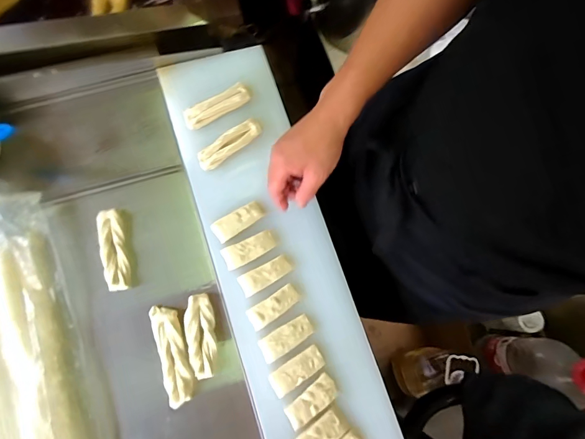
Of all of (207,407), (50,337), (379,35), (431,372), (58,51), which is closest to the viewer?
(379,35)

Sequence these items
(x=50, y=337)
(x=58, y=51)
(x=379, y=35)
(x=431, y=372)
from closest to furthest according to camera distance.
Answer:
(x=379, y=35), (x=50, y=337), (x=58, y=51), (x=431, y=372)

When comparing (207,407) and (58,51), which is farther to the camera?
(58,51)

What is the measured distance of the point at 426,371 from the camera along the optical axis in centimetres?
142.4

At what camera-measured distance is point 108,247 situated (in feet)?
1.762

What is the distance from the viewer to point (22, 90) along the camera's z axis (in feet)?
1.837

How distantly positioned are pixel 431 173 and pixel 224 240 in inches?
11.51

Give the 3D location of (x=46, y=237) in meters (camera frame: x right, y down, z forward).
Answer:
(-0.361, 0.026, 0.524)

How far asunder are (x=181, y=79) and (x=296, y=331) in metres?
0.454

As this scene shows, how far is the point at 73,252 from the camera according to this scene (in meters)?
0.565

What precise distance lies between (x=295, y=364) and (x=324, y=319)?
98 millimetres

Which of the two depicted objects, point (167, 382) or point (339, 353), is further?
point (339, 353)

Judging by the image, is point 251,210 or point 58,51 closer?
point 251,210

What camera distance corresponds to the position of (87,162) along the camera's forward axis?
1.970ft

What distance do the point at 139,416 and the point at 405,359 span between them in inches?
44.57

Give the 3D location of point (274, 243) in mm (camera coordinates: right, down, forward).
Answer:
(-28, 36, 569)

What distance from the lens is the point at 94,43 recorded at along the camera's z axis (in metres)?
0.658

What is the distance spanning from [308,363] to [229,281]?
170mm

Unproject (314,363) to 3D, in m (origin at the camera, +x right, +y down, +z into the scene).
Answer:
(0.029, 0.197, 0.527)

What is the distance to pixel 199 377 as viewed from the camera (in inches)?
20.26

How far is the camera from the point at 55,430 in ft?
1.485

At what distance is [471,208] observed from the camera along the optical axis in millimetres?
410

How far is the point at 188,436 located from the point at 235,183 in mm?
397
